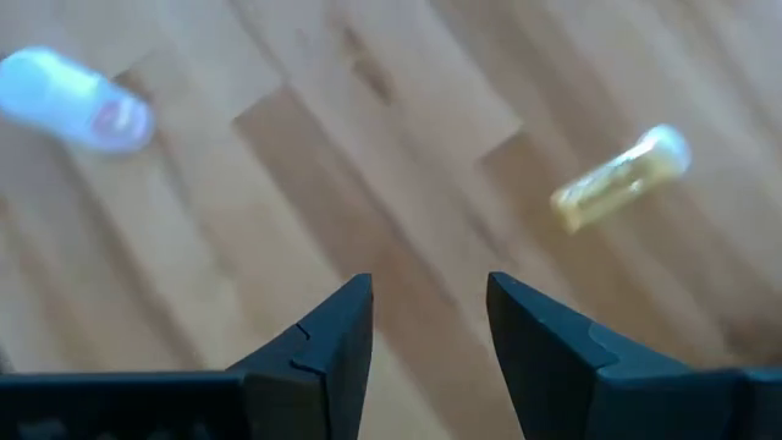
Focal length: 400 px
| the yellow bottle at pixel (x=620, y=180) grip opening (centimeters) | 2.5 |
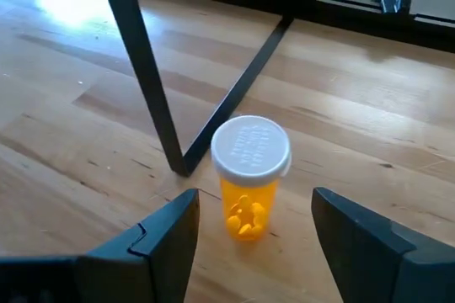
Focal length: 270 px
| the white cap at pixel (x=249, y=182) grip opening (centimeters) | 2.5 |
